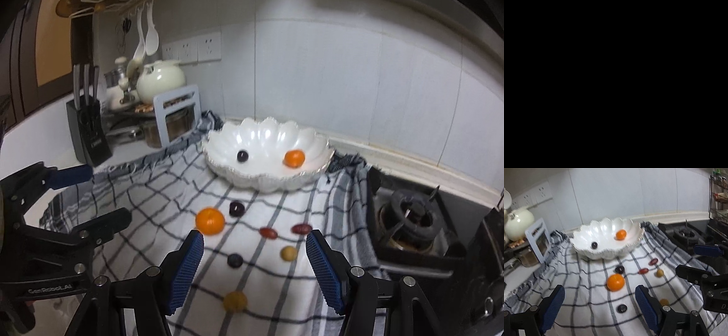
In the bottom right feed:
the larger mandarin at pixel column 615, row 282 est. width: 0.047 metres.
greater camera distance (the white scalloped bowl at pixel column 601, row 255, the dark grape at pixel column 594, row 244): The dark grape.
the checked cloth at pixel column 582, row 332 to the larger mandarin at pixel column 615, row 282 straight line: 0.142 metres.
